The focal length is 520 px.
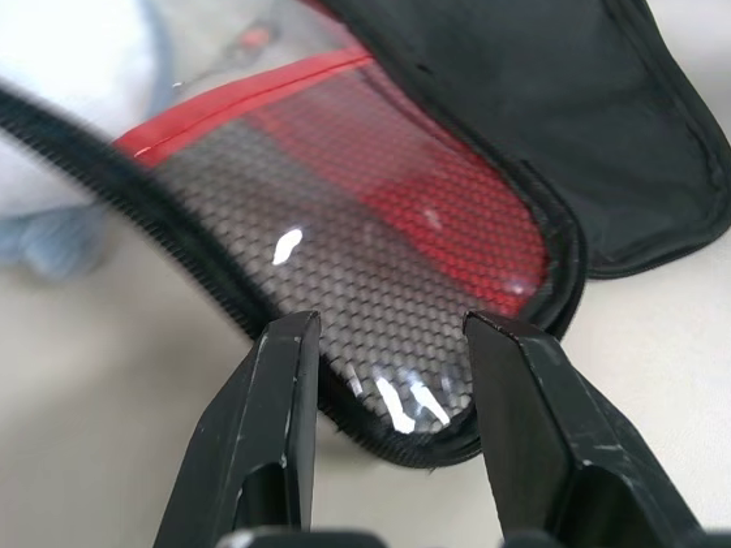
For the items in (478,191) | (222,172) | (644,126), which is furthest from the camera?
(644,126)

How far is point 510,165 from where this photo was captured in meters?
0.19

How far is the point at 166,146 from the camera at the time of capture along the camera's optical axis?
12.4cm

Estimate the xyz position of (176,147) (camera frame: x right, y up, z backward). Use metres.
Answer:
(-0.046, 0.031, -0.125)

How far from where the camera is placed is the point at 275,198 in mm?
134

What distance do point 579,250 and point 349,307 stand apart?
0.285ft

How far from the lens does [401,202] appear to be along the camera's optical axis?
6.38 inches

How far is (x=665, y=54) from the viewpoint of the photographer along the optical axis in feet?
0.89

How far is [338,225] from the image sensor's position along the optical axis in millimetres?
142

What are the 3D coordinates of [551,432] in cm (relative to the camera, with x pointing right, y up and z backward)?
(2.4, -2.1, -6.6)

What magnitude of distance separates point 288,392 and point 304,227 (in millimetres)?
72

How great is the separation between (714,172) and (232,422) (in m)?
0.25

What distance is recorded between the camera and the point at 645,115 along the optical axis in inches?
9.95

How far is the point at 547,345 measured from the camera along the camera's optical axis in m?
0.08

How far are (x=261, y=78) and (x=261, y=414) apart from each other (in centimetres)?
12.5

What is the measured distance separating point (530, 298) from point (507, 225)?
0.092ft

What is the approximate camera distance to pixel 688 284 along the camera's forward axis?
0.677ft

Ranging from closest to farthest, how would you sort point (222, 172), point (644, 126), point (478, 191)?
point (222, 172), point (478, 191), point (644, 126)

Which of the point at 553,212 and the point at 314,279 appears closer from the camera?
the point at 314,279

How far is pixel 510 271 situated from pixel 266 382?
112 mm

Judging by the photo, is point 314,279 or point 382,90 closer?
point 314,279

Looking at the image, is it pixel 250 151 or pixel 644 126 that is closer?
pixel 250 151

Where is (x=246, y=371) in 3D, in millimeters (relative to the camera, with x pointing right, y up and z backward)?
(-17, -14, -74)
